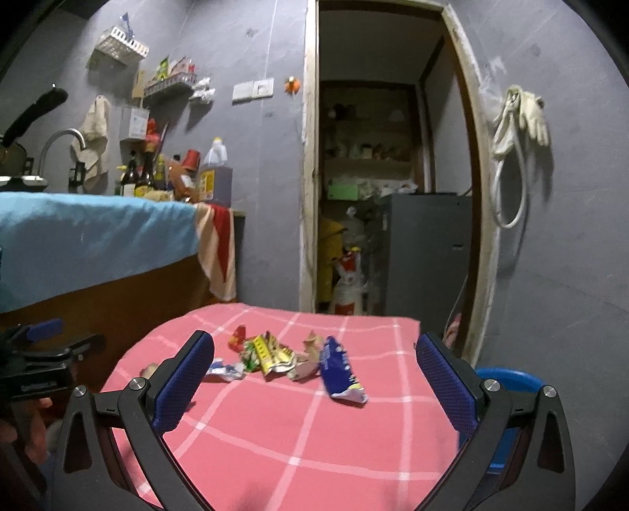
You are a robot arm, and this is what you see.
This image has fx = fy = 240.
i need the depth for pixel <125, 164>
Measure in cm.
71.9
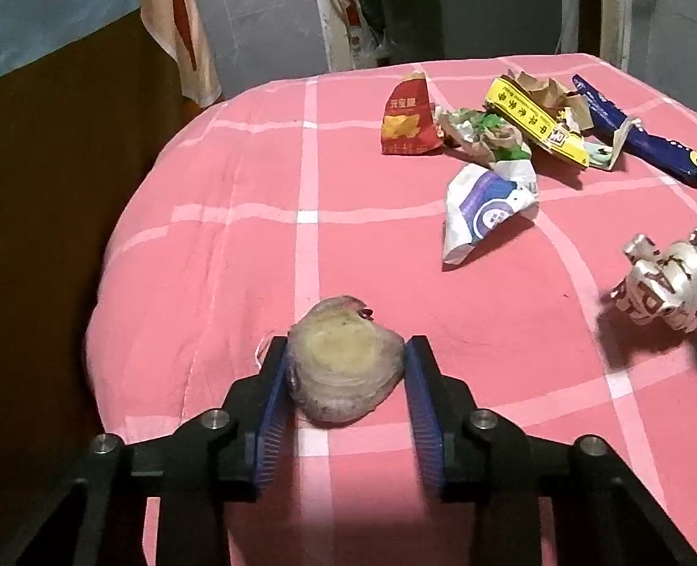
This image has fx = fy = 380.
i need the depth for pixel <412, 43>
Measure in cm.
111.8
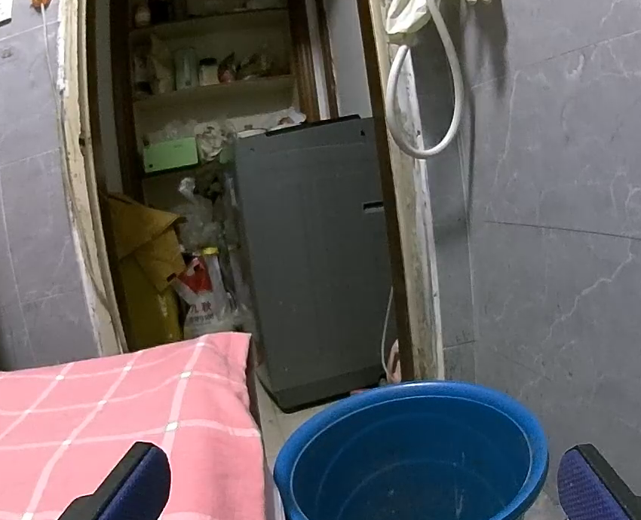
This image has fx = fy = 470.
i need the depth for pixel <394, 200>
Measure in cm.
108.9
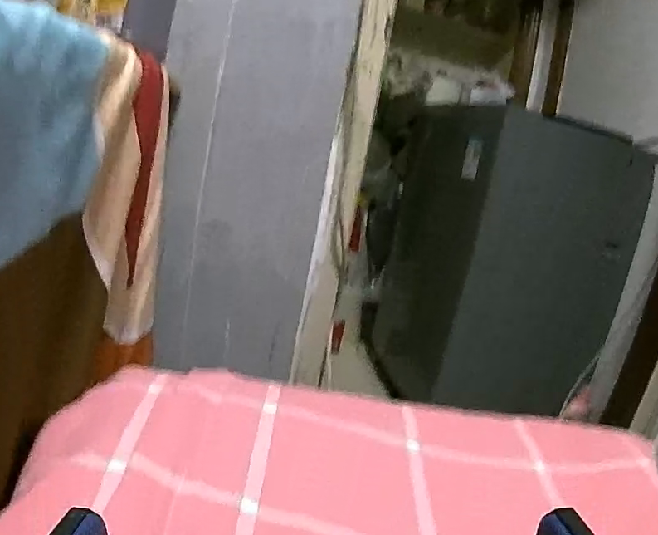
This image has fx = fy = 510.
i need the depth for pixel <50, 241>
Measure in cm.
27.6
